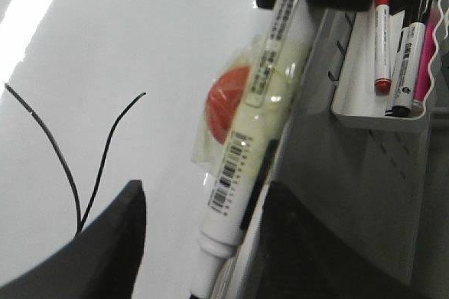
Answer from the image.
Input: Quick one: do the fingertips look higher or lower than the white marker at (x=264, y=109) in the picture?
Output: Lower
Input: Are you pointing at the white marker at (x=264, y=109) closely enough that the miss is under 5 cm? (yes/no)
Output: Yes
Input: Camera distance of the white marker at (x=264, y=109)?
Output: 10.6 cm
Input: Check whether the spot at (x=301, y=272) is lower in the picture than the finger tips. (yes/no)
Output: Yes
